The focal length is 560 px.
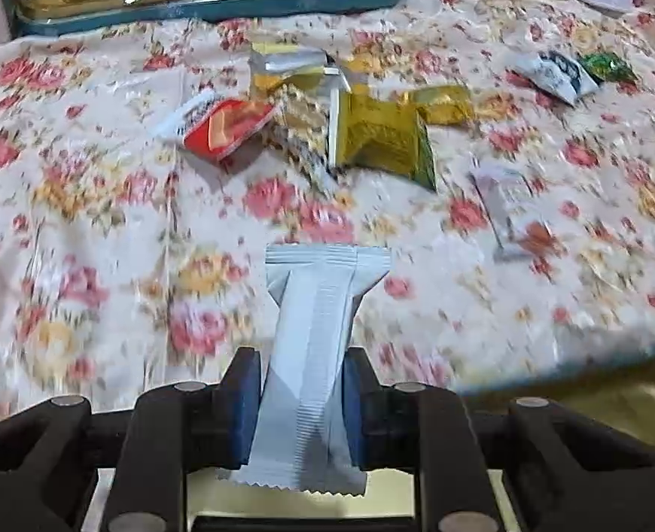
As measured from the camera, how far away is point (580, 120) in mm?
368

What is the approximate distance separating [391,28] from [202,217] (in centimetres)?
22.0

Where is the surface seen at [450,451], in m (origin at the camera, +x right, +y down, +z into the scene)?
(0.019, 0.029, 0.082)

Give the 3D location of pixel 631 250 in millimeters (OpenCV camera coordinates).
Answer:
(184, -7, 304)

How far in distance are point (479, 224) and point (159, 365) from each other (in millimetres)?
186

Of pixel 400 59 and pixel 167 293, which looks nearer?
pixel 167 293

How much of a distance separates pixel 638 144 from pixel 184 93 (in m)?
0.324

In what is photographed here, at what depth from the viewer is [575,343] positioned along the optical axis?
26.8 cm

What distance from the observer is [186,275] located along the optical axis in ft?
0.875

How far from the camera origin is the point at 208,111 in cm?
30.2

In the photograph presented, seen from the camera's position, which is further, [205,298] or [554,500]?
[205,298]

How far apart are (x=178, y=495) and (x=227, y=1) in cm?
36.9

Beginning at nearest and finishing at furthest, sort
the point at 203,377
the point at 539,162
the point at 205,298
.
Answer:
the point at 203,377
the point at 205,298
the point at 539,162

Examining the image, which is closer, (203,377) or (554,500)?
(554,500)

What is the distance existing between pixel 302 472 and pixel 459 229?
0.200m

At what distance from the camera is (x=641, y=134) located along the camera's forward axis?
14.54 inches

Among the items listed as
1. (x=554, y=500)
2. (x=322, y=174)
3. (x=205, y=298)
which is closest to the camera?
(x=554, y=500)

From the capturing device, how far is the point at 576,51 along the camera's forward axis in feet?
1.362

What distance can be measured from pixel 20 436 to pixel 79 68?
0.323m

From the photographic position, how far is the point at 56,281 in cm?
25.0

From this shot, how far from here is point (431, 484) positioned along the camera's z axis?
0.073m

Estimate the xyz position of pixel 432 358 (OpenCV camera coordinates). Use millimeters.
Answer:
(49, 44, 258)

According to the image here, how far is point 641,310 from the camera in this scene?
28.3 cm
